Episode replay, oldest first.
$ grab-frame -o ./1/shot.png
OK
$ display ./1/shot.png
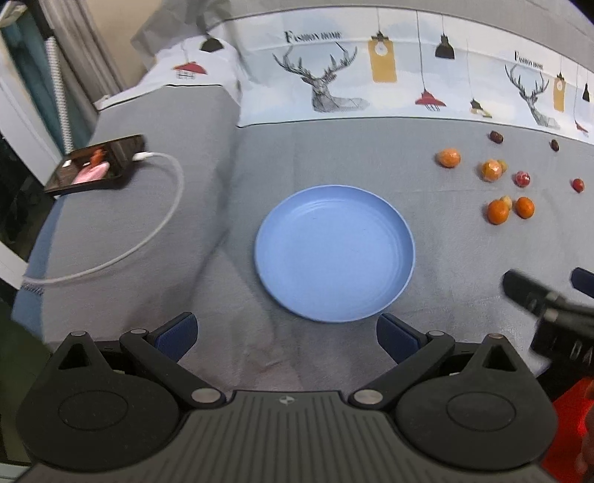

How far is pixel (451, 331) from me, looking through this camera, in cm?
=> 27.8 cm
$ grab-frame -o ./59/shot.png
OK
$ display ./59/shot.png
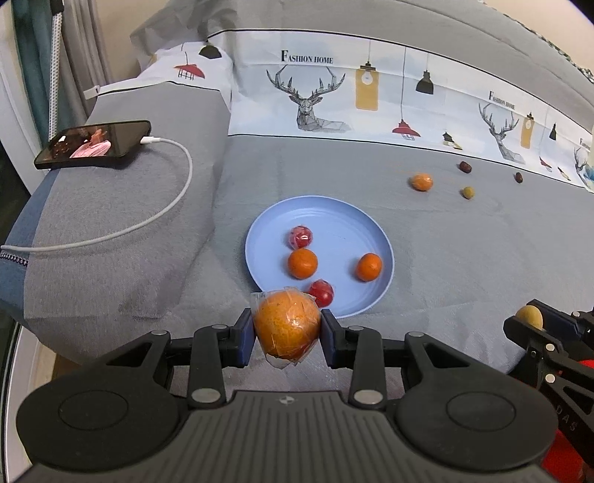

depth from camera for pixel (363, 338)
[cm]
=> 9.4 cm
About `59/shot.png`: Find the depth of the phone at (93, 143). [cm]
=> 24.5 cm
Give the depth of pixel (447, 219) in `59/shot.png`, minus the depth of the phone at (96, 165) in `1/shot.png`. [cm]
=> 18.2 cm
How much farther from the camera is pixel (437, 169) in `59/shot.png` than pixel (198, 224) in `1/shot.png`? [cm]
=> 23.9 cm
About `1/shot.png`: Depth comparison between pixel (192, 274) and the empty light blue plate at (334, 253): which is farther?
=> the empty light blue plate at (334, 253)
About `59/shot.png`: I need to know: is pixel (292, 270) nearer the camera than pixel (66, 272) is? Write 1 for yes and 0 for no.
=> 0
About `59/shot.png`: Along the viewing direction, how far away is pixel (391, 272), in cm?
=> 34.2 cm
